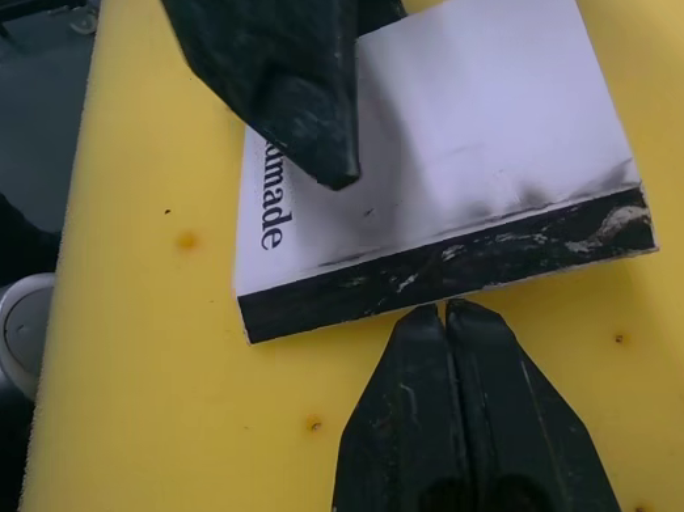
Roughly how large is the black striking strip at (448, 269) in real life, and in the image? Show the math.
Physical span ≈ 8.3 cm
Edges: (245, 323), (648, 217)
Span in pixels = √((648 - 245)² + (323 - 217)²) = 417 px
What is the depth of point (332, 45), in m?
0.073
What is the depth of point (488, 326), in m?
0.083
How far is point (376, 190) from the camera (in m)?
0.111
